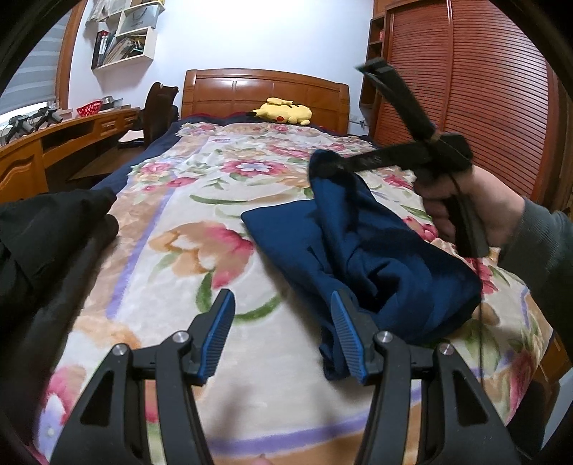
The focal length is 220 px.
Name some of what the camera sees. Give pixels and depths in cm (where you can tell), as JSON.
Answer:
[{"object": "flowered blanket", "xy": [201, 200], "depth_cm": 42.6}, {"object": "slatted wardrobe", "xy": [466, 89]}, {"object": "dark blue garment", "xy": [376, 250], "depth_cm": 19.6}, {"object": "yellow plush toy", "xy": [283, 111], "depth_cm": 147.1}, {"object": "wooden headboard", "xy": [265, 93], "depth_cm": 155.3}]

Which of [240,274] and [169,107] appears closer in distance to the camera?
[240,274]

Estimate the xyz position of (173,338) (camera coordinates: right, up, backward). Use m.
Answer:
(-0.043, -0.039, -0.070)

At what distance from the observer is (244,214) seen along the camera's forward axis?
0.37 meters

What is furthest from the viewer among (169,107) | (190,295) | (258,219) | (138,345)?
(169,107)

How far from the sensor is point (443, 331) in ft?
0.58

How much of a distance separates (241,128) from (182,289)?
4.420ft

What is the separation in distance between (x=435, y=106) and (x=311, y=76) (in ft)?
3.85

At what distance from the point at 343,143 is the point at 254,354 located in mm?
1485

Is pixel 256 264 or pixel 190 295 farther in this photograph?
pixel 256 264

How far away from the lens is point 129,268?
24.3 centimetres

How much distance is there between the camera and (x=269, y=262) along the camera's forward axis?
29.7 cm

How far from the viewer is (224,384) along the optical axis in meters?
0.15

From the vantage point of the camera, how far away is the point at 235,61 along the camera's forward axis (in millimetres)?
1407

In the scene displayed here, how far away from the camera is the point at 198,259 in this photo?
28.1cm

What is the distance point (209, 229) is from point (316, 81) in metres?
1.93

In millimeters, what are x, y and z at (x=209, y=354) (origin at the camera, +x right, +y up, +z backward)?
(-29, -44, -72)

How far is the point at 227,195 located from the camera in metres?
0.46
